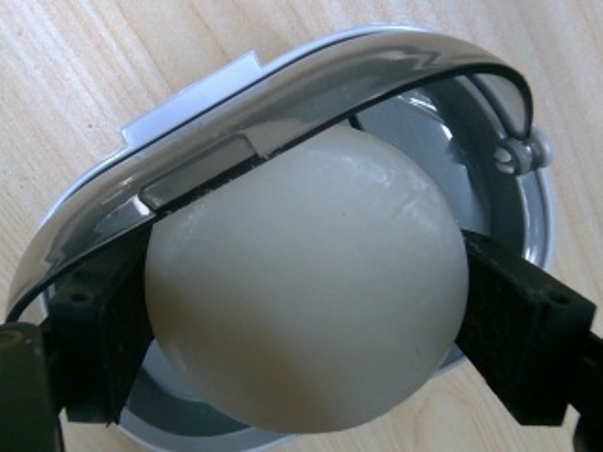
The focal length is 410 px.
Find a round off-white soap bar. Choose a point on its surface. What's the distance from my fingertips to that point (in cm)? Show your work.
Where the fingertips would meet: pixel (293, 257), depth: about 11.2 cm
Round off-white soap bar: pixel (308, 264), depth: about 7.5 cm
Ahead = object depth - fingertip depth = 7.5 - 11.2 = -3.7 cm
Right of the fingertips: about 0.0 cm
Down from the fingertips: about -0.1 cm
Total distance = sqrt(ahead^2 + right^2 + down^2) = sqrt((-3.7)^2 + 0.0^2 + (-0.1)^2) = 3.7 cm
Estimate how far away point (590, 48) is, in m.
0.13
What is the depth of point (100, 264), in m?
0.08
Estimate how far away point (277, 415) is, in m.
0.08
